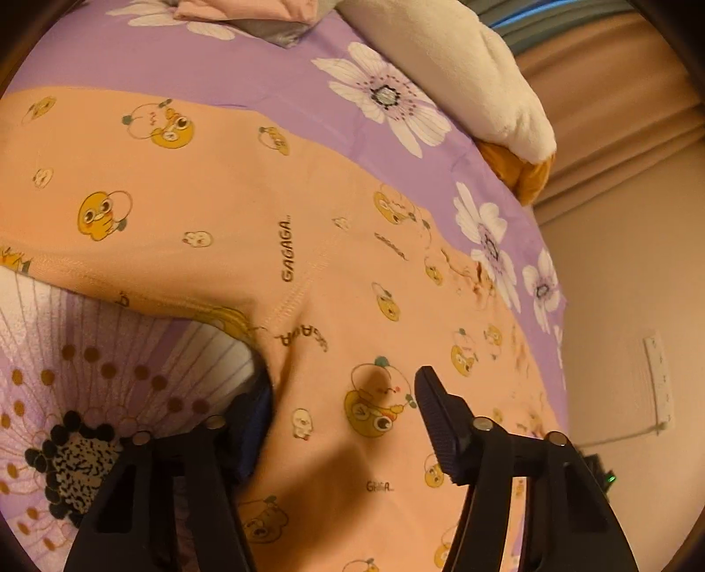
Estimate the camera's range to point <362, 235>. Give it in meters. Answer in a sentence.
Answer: The distance from the camera to point <362, 235> is 0.175 meters.
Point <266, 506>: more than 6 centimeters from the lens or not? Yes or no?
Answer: Yes.
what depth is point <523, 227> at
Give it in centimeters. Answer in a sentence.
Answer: From where the picture was taken, point <523, 227> is about 48.8 centimeters away.
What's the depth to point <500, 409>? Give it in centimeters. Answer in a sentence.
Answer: The distance from the camera to point <500, 409> is 22.9 centimeters.
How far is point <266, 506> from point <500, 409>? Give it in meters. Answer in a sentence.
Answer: In the real scene, point <266, 506> and point <500, 409> are separated by 0.240 meters, point to point.
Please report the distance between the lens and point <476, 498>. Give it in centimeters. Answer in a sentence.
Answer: The depth of point <476, 498> is 4.5 centimeters.
